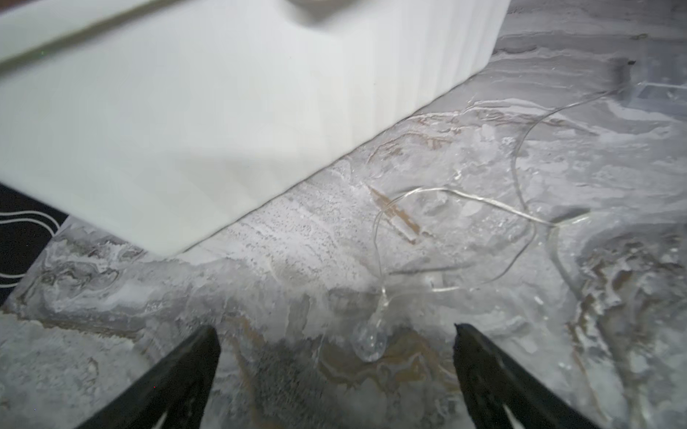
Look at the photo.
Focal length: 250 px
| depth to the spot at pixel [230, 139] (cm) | 12.8 |
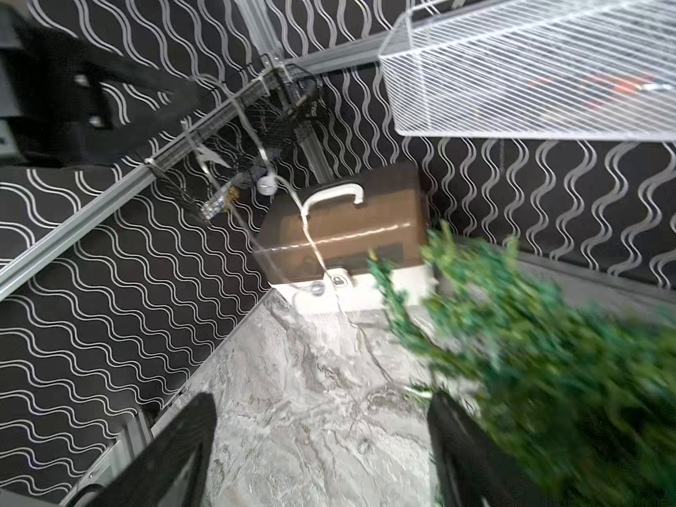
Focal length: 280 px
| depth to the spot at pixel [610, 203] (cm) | 45.1 |
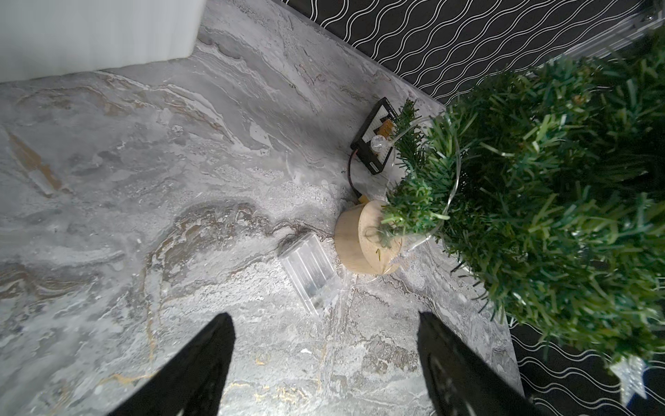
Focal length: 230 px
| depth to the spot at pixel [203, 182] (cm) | 24.2 |
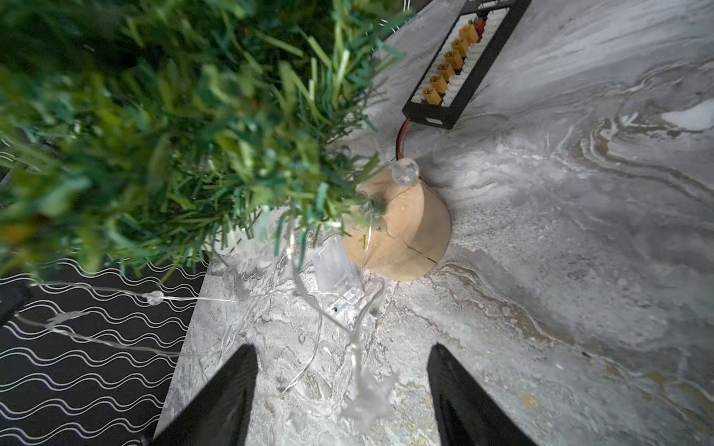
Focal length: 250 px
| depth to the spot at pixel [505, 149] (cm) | 22.2 |
